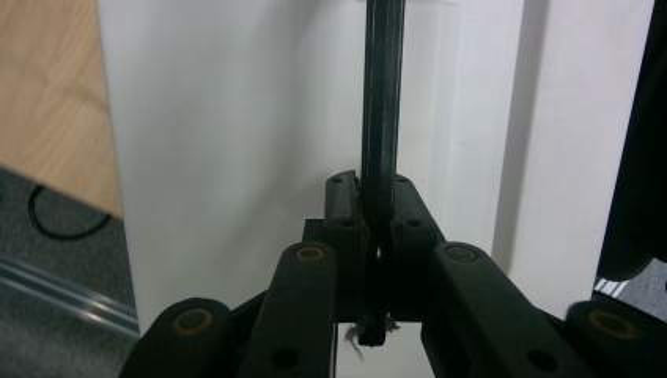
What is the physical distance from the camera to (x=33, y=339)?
37.68 inches

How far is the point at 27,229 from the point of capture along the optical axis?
89.3 cm

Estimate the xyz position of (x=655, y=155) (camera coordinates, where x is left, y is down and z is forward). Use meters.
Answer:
(-0.299, -0.032, 0.315)

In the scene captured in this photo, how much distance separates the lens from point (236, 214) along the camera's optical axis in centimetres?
18.2

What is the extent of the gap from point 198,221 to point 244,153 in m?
0.044

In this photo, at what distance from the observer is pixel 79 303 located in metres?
0.942

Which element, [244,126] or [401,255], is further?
[244,126]

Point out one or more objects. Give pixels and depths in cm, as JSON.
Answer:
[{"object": "handle bar", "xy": [383, 118], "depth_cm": 8.2}]

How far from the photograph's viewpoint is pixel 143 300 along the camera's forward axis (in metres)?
0.189

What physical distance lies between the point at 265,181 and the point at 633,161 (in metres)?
0.353

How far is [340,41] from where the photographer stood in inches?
6.40

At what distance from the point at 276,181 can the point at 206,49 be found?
0.071 m

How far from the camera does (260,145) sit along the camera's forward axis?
174 millimetres

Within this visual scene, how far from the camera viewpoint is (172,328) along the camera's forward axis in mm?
57

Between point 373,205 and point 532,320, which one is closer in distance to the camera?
point 532,320

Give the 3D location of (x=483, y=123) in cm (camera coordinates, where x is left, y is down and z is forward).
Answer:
(-7.8, -3.4, 17.7)

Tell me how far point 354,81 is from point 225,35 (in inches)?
2.55

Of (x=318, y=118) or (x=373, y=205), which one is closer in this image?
(x=373, y=205)
